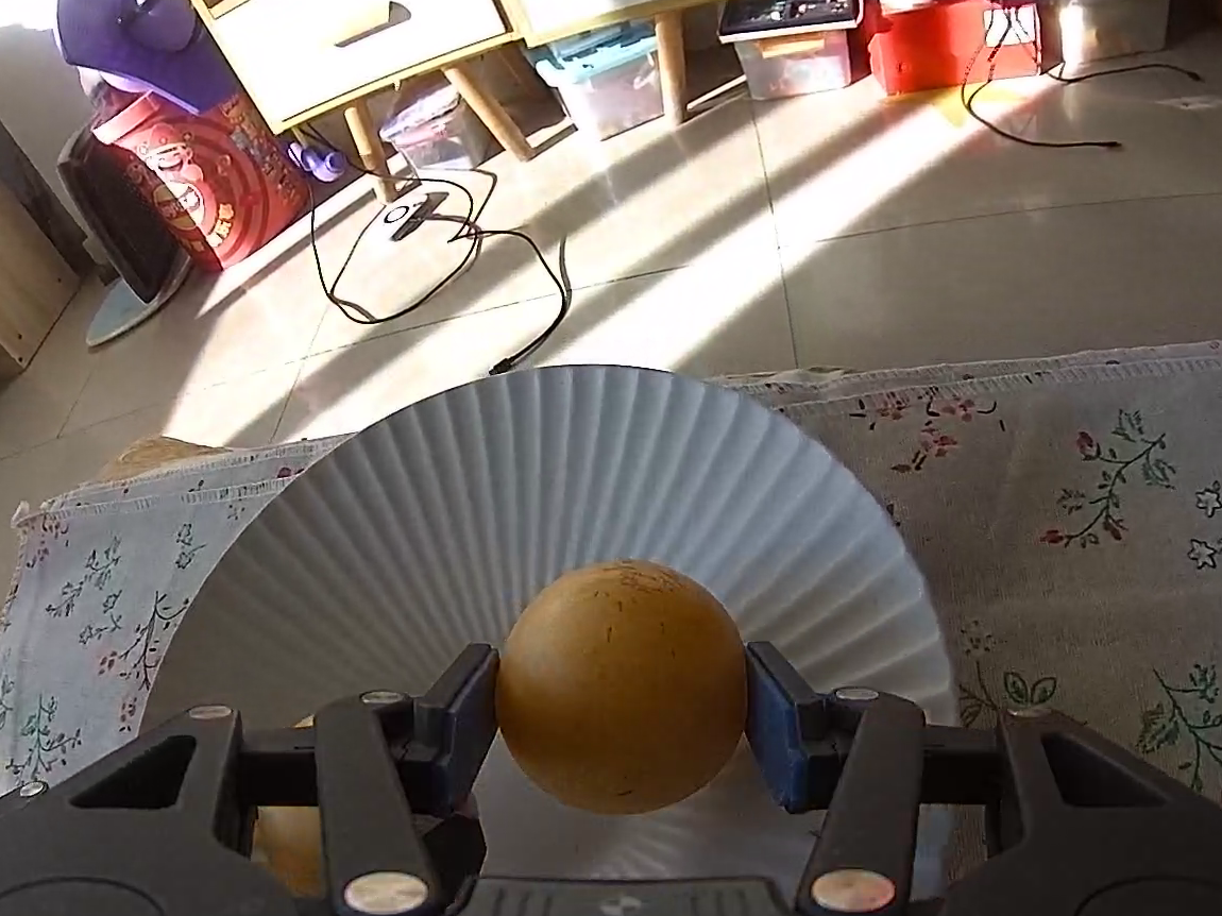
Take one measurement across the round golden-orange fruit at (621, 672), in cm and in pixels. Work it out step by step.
True size ≈ 4.3 cm
Edges: (621, 561), (621, 813)
Apparent size = 813 - 561 = 252 px
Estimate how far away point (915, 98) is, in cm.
88.0
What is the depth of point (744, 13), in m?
0.852
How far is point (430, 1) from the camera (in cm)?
82.0
